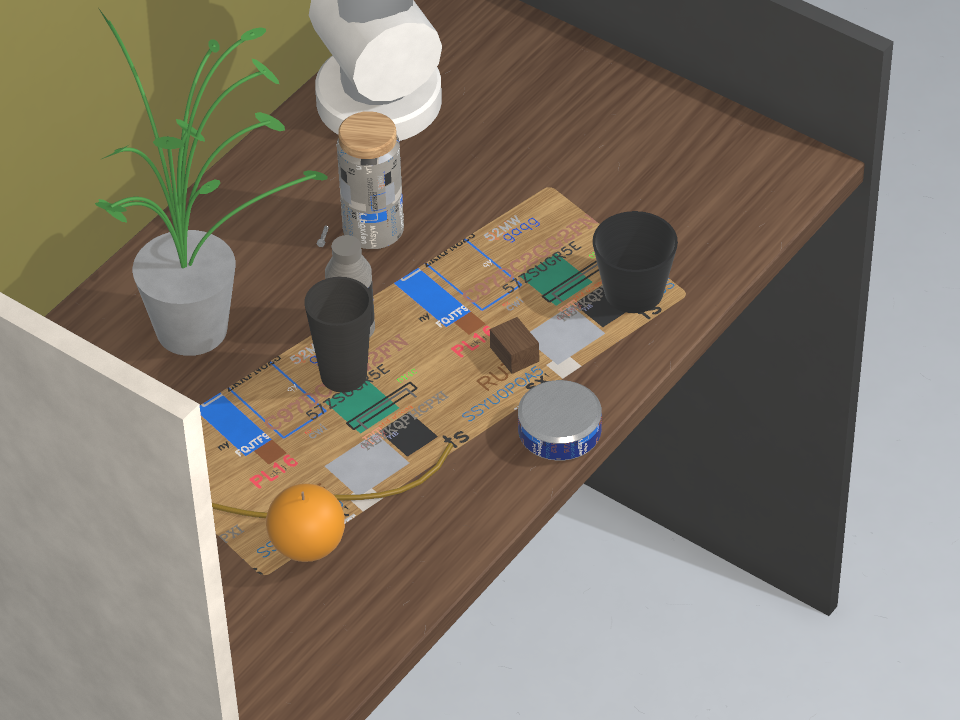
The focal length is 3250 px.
Compare the depth of the cup seen at (634, 259) and pixel (918, 104). Which is farther?
=> Pixel (918, 104)
Find the distance between the block seen at (514, 345) and the camera. Report lengths in m.
=> About 3.35 metres
farther from camera: the can seen at (559, 420) than pixel (609, 663)?
=> No
Of pixel (950, 656) and pixel (260, 463), which sits deeper in the scene?
=> Pixel (950, 656)
